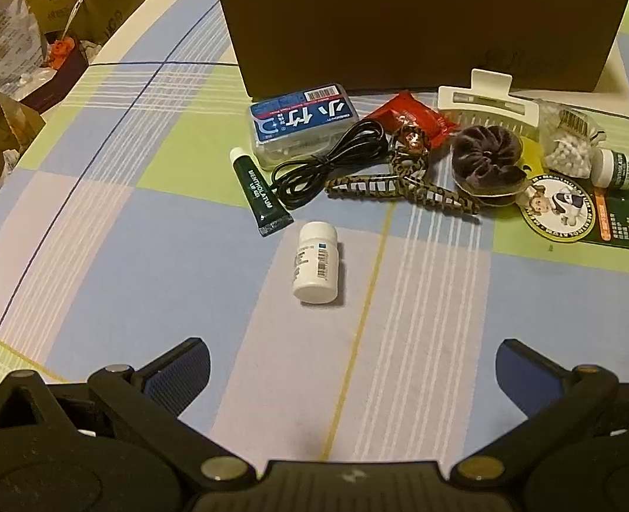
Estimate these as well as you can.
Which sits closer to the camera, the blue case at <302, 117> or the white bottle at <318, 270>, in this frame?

The white bottle

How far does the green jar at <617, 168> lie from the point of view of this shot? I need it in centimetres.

28.8 cm

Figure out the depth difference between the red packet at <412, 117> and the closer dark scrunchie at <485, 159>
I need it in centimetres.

5.1 cm

